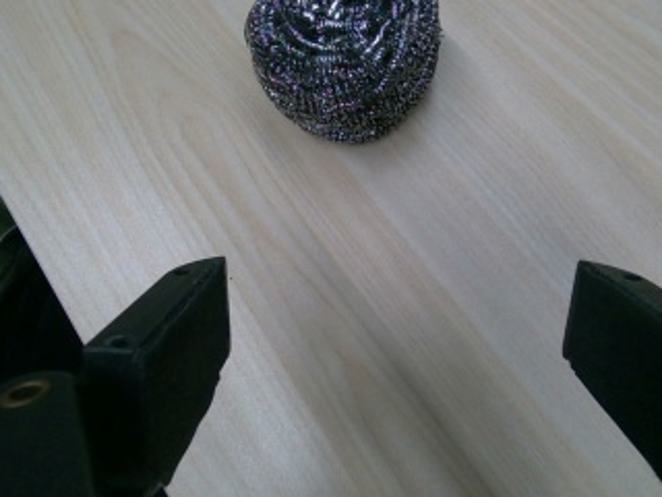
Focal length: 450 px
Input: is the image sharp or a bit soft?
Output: It's a bit soft and grainy, though everything is still easy to make out.
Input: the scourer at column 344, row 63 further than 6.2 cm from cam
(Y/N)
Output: Y.
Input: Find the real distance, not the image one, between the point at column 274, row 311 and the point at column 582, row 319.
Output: ~9.3 cm.
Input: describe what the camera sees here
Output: A shiny dark metal scourer sits on a pale wood-grain surface at the top of the frame, with black gripper fingers at the left and right edges.
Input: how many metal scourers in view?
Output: Just one
